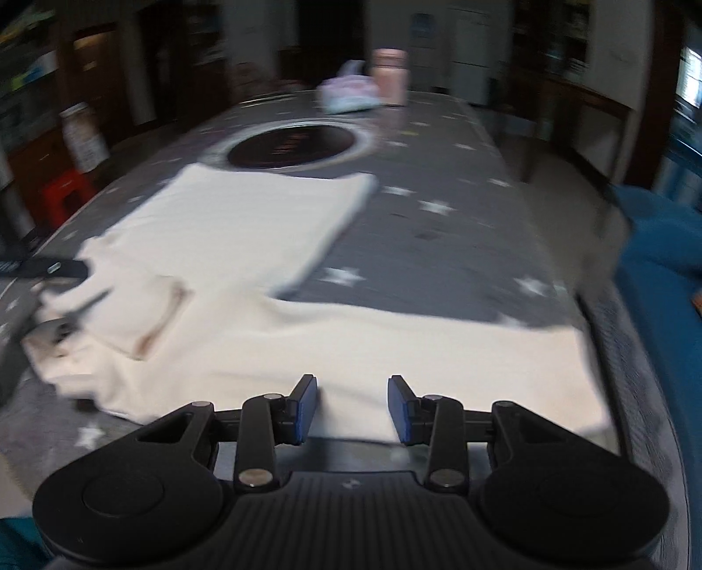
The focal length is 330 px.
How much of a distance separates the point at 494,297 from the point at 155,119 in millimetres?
5118

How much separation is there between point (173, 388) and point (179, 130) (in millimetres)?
4348

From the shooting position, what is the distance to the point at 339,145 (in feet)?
1.597

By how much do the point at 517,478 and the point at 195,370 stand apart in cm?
18.8

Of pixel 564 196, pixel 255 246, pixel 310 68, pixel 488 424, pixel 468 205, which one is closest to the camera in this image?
pixel 488 424

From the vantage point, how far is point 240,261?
0.266 m

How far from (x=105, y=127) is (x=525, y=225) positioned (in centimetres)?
499.4

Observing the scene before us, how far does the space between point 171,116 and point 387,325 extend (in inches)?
191.26

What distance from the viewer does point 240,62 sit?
3.157m

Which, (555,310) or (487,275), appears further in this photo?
(487,275)

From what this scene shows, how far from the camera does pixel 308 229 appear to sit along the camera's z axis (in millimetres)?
294

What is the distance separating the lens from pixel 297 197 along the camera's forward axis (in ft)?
1.111

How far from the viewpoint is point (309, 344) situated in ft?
0.666

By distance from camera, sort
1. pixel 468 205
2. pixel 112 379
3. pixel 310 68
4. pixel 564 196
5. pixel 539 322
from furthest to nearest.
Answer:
1. pixel 310 68
2. pixel 564 196
3. pixel 468 205
4. pixel 539 322
5. pixel 112 379

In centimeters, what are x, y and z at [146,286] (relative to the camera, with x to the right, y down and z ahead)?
(-17.9, -1.5, 24.6)

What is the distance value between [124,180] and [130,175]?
0.073ft

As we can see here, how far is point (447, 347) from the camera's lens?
197mm

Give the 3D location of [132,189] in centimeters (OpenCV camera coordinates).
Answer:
(-37.1, -19.3, 43.7)

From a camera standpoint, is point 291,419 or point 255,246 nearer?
point 291,419

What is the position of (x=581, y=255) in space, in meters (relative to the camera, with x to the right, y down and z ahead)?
(1.181, -0.244, 1.350)

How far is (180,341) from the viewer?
0.670 ft

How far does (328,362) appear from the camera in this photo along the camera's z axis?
7.63 inches

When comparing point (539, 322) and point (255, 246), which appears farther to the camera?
point (255, 246)
